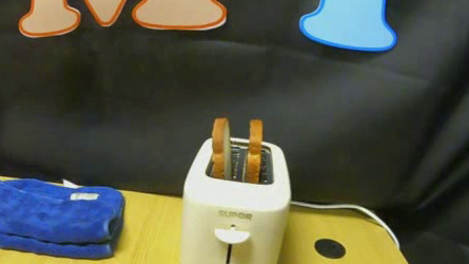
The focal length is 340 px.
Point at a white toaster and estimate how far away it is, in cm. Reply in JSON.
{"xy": [234, 211], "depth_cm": 35.3}
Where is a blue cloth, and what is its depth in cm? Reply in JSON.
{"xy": [33, 217], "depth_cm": 47.7}
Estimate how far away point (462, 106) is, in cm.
50.0
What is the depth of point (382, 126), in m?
0.534
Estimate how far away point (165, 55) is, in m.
0.525
